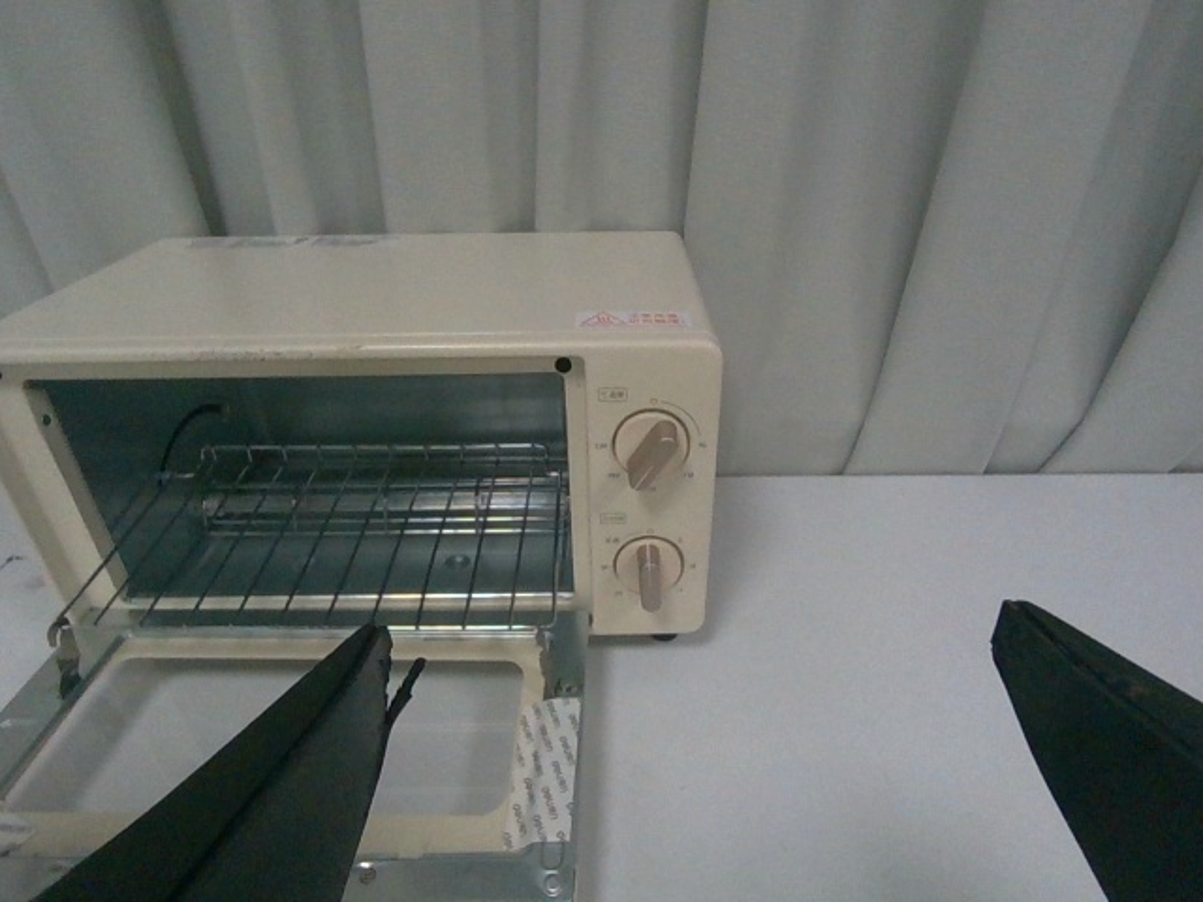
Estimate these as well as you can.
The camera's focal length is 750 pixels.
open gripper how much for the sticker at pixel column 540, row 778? 29 millimeters
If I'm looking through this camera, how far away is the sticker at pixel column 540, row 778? Estimated at 338 millimeters.
